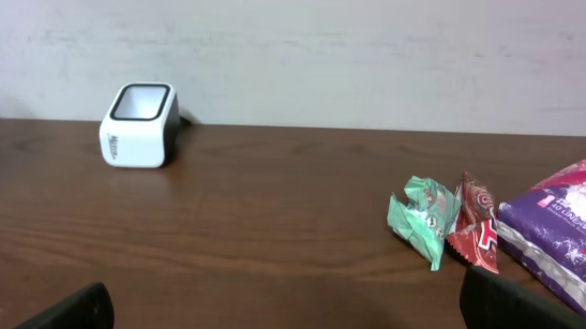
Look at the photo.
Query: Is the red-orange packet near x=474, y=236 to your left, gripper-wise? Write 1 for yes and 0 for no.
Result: 0
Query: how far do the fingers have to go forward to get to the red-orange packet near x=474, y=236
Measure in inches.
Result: 7.5 in from the fingertips.
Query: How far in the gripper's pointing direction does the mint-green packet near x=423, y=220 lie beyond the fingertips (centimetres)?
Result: Close to 21.0 cm.
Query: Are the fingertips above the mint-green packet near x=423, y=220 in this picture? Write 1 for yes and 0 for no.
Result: 0.
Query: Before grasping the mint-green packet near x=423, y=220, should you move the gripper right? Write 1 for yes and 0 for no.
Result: 1
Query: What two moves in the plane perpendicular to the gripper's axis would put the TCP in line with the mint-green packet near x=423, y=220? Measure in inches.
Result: It's 5.4 in to the right and 3.9 in down.
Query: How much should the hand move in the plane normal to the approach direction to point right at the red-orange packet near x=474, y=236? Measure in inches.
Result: Aligning the claw with the red-orange packet near x=474, y=236 in the gripper's own frame takes 6.9 in to the right and 4.1 in down.
